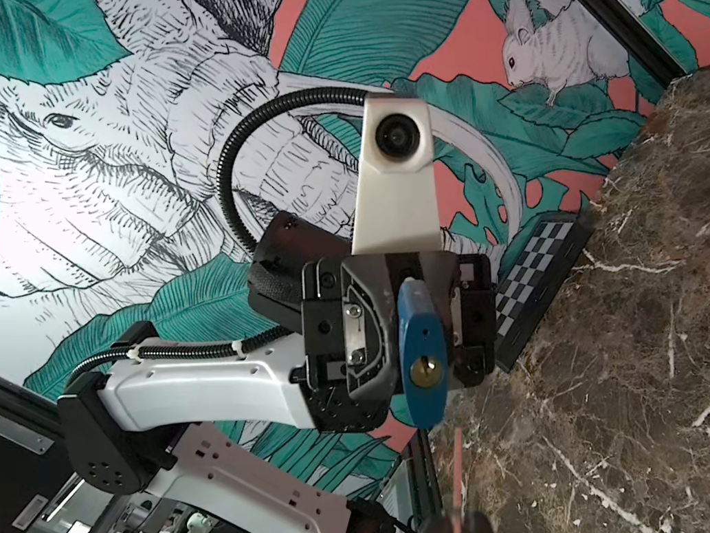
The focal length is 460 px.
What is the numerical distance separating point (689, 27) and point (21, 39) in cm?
93.8

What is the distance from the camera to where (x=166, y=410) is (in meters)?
0.419

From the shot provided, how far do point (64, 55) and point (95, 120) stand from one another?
3.31 inches

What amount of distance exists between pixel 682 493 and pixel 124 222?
31.25 inches

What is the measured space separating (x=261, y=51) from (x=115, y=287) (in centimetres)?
41.0

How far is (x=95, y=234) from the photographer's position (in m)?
0.798

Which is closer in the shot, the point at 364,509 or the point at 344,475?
the point at 364,509

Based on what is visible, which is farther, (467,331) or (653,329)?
(653,329)

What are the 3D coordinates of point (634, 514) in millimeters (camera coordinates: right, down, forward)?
(236, 197, 348)

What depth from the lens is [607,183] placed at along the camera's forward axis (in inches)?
27.17

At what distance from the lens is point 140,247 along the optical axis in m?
0.800

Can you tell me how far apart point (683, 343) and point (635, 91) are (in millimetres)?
521

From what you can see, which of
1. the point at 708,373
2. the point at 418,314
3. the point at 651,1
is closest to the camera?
the point at 418,314

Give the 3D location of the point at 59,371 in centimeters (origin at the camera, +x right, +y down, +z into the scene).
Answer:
(-45.4, 15.8, 85.1)

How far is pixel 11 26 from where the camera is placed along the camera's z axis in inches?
29.01

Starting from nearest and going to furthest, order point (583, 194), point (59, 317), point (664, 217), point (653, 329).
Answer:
point (653, 329) → point (664, 217) → point (583, 194) → point (59, 317)

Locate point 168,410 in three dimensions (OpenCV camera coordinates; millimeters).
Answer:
(-145, 111, 417)

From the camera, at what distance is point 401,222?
0.245 meters

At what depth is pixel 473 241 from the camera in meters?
0.786

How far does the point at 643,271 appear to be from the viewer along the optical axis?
0.498 meters

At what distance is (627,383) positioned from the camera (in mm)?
431

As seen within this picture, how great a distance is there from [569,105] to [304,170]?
0.455m

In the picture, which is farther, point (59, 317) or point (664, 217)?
point (59, 317)
